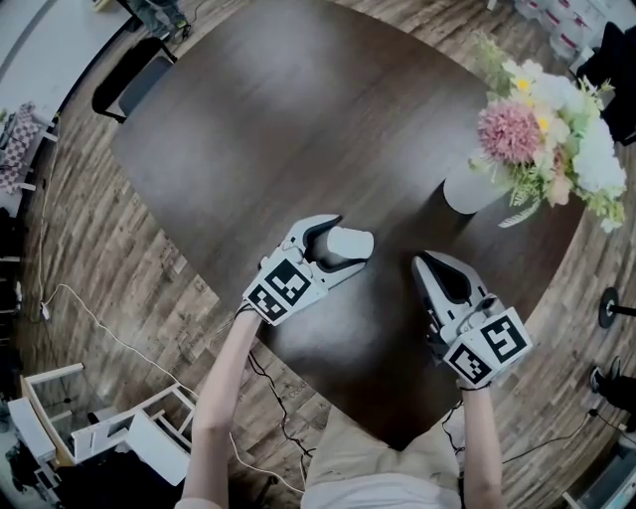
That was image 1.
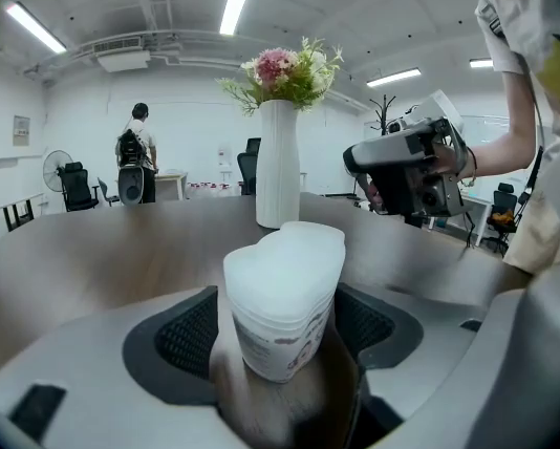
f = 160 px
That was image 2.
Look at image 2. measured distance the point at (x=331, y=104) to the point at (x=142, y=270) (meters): 4.992
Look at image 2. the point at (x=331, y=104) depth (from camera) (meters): 3.526
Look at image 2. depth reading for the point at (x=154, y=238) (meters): 0.239
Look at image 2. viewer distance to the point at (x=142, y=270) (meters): 0.163
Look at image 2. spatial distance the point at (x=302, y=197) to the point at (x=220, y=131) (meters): 2.962
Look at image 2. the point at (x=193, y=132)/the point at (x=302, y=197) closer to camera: point at (x=302, y=197)
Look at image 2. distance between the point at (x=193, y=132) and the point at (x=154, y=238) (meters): 3.147
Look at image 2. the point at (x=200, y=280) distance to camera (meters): 0.164
